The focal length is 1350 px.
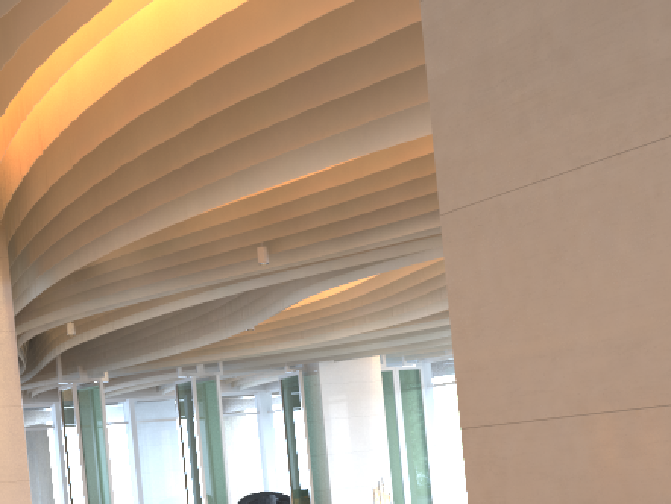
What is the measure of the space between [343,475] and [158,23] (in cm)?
1749

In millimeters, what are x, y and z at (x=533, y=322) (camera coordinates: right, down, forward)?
(524, 183, 3584)

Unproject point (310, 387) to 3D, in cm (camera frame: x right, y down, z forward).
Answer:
(-46, 241, 2431)

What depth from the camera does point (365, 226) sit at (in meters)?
10.8

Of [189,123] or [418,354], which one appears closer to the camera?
[189,123]

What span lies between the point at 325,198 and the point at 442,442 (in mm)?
15395

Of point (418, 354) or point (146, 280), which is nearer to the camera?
point (146, 280)

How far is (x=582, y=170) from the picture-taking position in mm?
3413

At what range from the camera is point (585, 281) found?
11.1 ft

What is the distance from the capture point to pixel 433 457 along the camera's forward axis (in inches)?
1006

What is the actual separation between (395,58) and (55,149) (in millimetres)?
3437

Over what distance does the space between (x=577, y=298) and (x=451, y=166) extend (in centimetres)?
68

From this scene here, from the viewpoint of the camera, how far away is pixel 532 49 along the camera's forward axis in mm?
3601

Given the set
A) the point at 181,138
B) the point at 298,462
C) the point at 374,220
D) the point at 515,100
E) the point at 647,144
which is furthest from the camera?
the point at 298,462

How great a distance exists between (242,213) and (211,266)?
1.15m

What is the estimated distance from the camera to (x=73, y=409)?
22.4 m

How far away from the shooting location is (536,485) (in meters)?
3.57

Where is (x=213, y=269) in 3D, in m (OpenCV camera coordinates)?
(-1.07, 0.17, 12.47)

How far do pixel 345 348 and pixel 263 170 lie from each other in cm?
1404

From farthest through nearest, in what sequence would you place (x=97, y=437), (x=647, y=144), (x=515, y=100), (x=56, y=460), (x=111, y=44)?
(x=56, y=460) → (x=97, y=437) → (x=111, y=44) → (x=515, y=100) → (x=647, y=144)

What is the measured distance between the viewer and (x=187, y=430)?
2361 cm

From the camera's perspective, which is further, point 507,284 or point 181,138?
point 181,138

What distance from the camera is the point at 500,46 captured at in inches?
147
